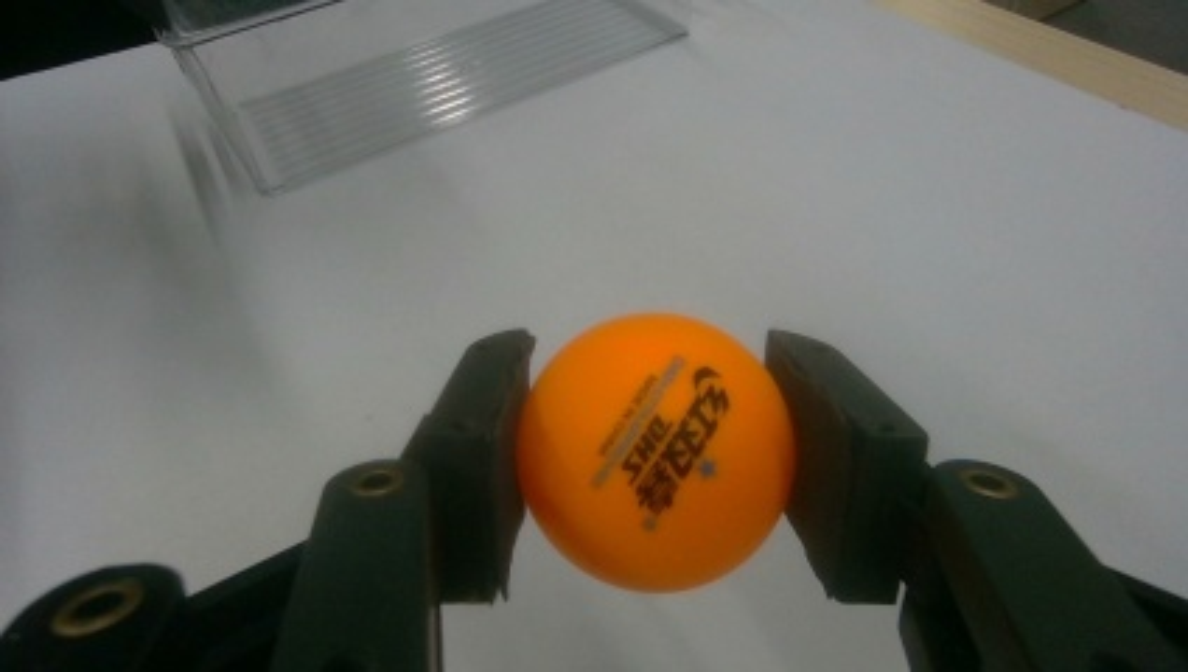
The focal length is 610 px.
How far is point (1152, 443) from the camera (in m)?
0.184
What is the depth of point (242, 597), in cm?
6.1
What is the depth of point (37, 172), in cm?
30.6
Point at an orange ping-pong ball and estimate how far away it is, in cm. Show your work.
Pixel: (654, 446)
Opposite edges: (560, 548), (753, 356)
Size in pixels = sqrt((753 - 560)^2 + (548 - 356)^2) = 272 px
Real size: about 3.6 cm
Depth = focal length * real size / size in pixels = 610 * 3.6 / 272 = 8.1 cm
